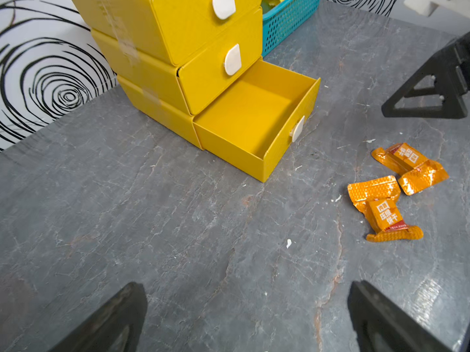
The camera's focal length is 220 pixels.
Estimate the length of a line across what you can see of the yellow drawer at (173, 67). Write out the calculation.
Real size ~ 24.1 cm
Opposite edges: (120, 75), (260, 56)
Apparent size = sqrt((260 - 120)**2 + (75 - 56)**2) = 141 px
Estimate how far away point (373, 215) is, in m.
0.29
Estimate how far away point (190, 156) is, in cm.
38.6
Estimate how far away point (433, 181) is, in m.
0.31
